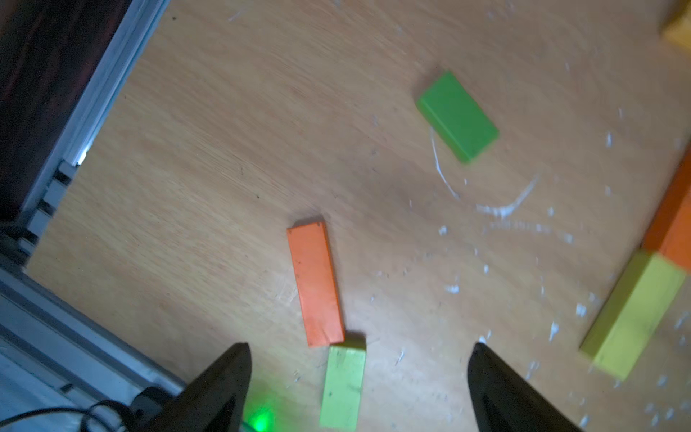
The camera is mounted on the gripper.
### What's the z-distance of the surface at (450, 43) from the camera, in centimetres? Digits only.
19.3

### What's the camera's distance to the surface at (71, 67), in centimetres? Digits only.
21.9

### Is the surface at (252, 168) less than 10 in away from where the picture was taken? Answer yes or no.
Yes.

